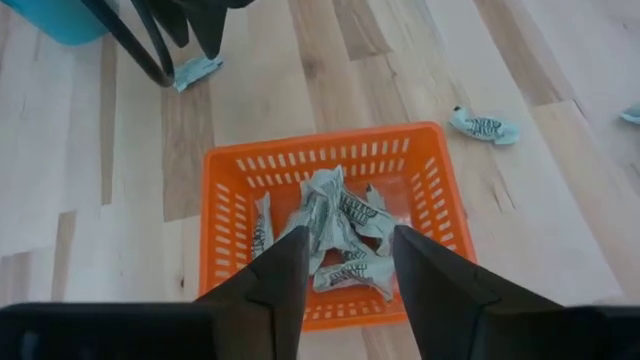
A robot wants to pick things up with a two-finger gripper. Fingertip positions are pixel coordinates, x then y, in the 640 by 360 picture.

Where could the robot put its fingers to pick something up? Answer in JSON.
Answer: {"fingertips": [[477, 155], [484, 102]]}

